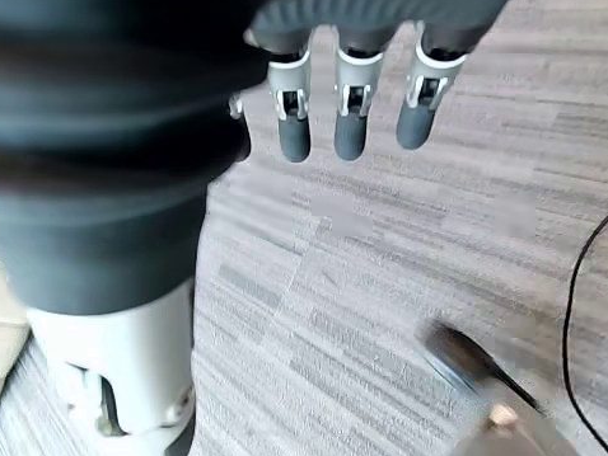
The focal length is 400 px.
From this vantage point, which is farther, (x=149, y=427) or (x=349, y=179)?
(x=349, y=179)

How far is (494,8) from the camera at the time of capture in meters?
0.11

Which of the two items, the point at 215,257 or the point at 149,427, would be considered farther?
the point at 215,257

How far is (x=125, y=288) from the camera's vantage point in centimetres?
7.8

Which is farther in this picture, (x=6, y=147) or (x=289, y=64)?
(x=289, y=64)

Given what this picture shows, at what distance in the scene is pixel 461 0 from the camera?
9.7 cm

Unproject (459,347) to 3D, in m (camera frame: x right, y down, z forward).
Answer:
(0.235, 0.182, 0.628)

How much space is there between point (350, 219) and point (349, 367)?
275 millimetres

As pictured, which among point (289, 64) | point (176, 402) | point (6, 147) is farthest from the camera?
point (289, 64)

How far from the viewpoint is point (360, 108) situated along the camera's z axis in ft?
0.60

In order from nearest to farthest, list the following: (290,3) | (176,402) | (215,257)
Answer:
1. (290,3)
2. (176,402)
3. (215,257)

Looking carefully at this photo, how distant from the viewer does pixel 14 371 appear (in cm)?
127.0

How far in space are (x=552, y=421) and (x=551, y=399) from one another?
0.090 ft

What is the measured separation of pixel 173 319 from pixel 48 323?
2.6 cm

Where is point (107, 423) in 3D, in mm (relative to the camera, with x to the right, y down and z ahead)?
(-55, 55, 108)

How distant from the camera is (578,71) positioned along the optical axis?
2.159 ft

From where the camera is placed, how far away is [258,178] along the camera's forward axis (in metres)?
0.95

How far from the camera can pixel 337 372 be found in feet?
2.33

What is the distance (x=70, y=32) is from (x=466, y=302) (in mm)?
673

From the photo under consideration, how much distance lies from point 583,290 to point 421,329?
0.732 ft

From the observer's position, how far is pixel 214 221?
3.230 feet

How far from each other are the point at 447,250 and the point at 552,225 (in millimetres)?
147

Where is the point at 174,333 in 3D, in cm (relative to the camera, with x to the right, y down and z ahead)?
(-3.2, 2.6, 9.6)
